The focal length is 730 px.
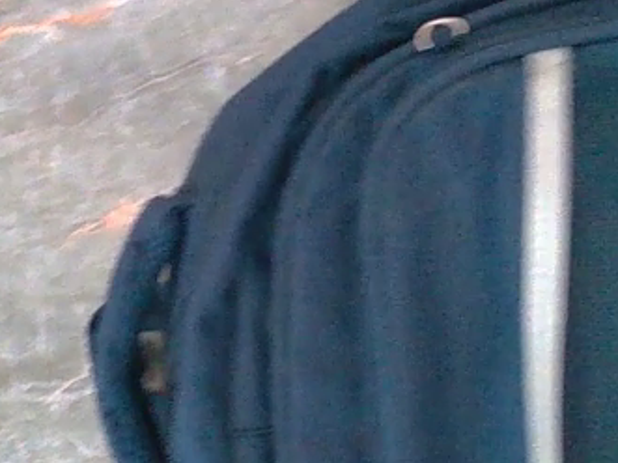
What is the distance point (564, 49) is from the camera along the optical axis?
222mm

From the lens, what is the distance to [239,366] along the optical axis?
24.0cm

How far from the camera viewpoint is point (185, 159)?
13.41 inches

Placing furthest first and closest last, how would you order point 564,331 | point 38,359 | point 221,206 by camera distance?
point 38,359
point 221,206
point 564,331

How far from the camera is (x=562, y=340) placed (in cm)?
21.7

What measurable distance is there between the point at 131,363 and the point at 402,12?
15.0cm

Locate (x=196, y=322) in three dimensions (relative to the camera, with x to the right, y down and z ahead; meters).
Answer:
(-0.036, 0.029, 0.230)

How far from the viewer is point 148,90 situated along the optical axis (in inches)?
13.61

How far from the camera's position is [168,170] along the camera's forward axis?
1.117 feet

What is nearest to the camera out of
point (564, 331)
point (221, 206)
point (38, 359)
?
point (564, 331)

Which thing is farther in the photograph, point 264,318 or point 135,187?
point 135,187

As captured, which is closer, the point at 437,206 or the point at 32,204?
the point at 437,206

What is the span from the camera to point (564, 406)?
8.57 inches

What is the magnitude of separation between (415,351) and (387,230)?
0.038 meters

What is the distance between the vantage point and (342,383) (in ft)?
0.760

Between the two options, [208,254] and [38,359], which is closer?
[208,254]

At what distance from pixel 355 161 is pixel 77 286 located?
165 mm

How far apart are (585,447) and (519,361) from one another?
31mm

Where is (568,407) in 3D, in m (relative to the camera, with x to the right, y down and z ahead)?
(0.075, 0.052, 0.218)

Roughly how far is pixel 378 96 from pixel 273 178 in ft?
0.140

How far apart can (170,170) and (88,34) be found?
8.0cm

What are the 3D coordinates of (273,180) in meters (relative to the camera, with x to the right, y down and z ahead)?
(-0.012, -0.017, 0.243)

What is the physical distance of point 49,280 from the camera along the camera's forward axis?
337 millimetres
